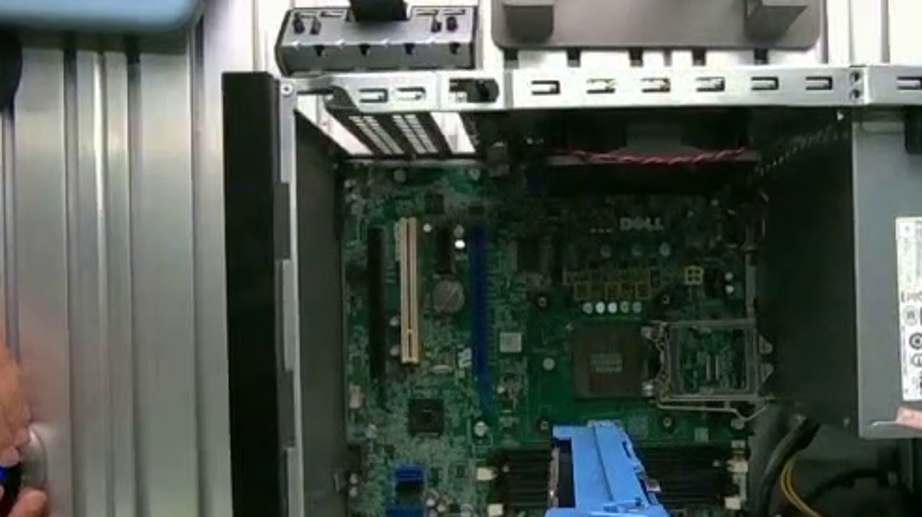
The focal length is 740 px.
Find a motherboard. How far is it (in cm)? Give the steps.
Position in the image: (523, 300)
Endpoints: (350, 362), (760, 354)
Apparent size = √((760 − 350)² + (362 − 354)²) = 410 px
Actual size ≈ 24.5 cm
Distance from the camera = focal length × actual size ÷ apparent size = 740 × 24.5 ÷ 410 = 44.2 cm
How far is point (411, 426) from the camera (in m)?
0.448
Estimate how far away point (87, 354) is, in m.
0.464
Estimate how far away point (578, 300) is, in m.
0.448
